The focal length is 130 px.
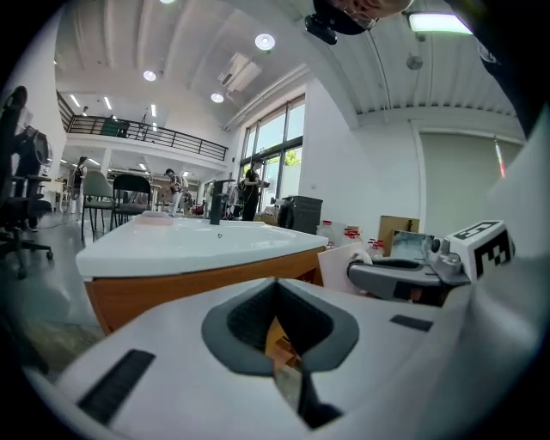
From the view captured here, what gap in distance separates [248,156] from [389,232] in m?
5.36

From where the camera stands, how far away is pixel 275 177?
3929 mm

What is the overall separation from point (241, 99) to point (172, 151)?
3523 millimetres

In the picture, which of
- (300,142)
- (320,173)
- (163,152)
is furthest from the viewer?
(163,152)

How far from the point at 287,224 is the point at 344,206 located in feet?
3.70

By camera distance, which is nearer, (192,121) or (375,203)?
(375,203)

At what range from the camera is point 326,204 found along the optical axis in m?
2.42

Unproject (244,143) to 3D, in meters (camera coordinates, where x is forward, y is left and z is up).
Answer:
(5.363, 1.396, 3.350)

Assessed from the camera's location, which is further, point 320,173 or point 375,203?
point 320,173

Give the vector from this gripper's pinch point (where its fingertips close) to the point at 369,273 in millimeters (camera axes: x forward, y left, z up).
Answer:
(0, -89, -5)

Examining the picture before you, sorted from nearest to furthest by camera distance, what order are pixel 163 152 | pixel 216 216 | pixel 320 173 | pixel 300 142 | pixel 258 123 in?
pixel 216 216 < pixel 320 173 < pixel 300 142 < pixel 163 152 < pixel 258 123

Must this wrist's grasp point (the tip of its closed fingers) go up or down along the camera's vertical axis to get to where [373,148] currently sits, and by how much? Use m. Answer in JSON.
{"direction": "up", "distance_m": 1.259}

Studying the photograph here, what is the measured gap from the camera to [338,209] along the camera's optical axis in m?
2.26

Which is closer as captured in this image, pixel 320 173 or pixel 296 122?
pixel 320 173

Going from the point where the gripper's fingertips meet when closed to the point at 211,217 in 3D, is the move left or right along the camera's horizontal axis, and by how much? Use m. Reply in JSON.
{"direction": "left", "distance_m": 0.261}

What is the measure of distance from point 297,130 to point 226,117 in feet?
13.99

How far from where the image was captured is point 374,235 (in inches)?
70.77

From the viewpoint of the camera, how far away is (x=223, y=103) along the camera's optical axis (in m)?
4.40

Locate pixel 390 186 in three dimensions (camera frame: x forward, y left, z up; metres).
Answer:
(1.622, -1.825, 0.496)

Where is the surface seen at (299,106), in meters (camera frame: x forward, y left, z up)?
(3.377, -0.778, 3.543)

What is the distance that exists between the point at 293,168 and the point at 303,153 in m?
0.70

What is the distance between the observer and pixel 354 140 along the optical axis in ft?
6.59

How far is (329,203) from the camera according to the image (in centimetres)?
238.3

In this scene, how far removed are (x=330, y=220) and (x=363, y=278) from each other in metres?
2.45

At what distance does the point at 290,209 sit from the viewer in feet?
6.33

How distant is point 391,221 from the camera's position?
1581 millimetres

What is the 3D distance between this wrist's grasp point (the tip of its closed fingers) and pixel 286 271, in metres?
0.22
